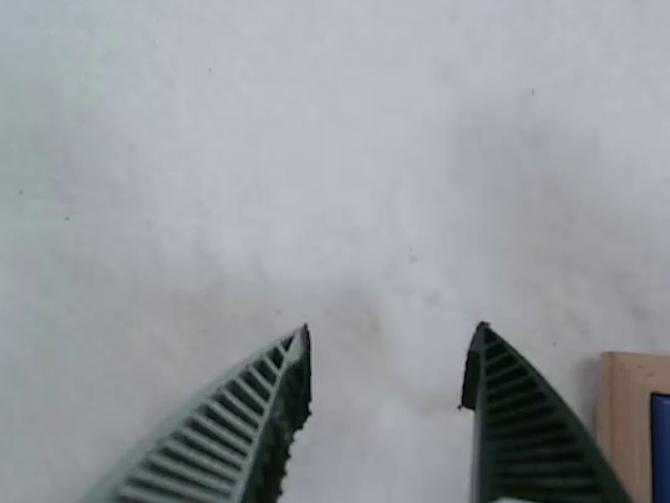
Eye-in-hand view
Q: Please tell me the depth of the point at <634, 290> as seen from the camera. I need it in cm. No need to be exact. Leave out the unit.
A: 15
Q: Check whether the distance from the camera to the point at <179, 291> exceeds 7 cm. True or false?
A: true
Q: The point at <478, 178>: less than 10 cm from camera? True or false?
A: false
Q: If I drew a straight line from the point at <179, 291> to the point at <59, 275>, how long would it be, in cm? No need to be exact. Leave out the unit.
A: 3
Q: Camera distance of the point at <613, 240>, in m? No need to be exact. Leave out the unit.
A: 0.15
